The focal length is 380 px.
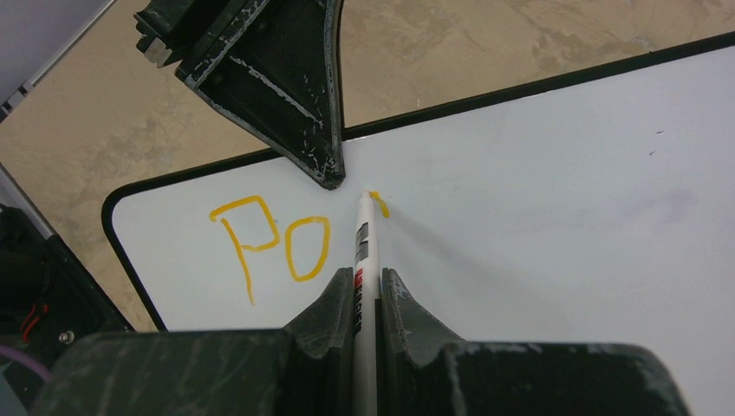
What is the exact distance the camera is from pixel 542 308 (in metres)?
0.210

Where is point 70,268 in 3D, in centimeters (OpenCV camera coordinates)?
(-34.1, 6.2, 41.8)

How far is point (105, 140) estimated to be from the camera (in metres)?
0.454

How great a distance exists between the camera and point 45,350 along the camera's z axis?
1.283ft

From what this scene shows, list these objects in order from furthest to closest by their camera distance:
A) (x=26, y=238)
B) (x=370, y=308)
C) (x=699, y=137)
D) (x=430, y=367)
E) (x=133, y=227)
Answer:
(x=26, y=238)
(x=133, y=227)
(x=699, y=137)
(x=370, y=308)
(x=430, y=367)

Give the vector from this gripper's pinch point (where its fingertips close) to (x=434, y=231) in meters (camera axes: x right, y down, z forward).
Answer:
(0.034, -0.016, 0.050)

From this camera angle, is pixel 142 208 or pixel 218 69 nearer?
pixel 218 69

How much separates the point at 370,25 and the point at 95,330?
44.5cm

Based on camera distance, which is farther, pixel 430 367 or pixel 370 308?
pixel 370 308

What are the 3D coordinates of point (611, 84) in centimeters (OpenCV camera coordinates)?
(10.8, -5.9, 17.0)

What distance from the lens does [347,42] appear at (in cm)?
42.8

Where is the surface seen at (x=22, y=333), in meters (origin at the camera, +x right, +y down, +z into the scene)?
(-0.377, 0.129, 0.400)

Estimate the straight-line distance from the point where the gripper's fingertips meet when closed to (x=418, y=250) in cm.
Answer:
6.0

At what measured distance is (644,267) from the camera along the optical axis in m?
0.199

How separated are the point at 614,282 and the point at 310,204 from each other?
0.169 meters

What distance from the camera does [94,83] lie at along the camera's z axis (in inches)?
18.83

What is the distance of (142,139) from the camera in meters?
0.445

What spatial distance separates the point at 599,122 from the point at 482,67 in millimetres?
245

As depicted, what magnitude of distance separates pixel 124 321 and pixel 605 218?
449 mm

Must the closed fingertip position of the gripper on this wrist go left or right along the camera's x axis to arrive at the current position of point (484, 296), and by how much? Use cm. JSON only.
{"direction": "right", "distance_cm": 6.3}

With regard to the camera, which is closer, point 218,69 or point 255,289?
point 218,69

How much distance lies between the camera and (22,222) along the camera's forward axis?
434 mm

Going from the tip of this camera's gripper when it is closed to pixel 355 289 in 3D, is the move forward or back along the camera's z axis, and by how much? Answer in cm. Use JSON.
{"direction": "back", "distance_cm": 3.4}

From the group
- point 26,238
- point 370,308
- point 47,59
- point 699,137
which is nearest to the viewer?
point 370,308

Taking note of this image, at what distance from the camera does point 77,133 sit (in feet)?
1.525

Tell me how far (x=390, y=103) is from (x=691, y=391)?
0.335 meters

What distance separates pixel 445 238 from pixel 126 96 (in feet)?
1.522
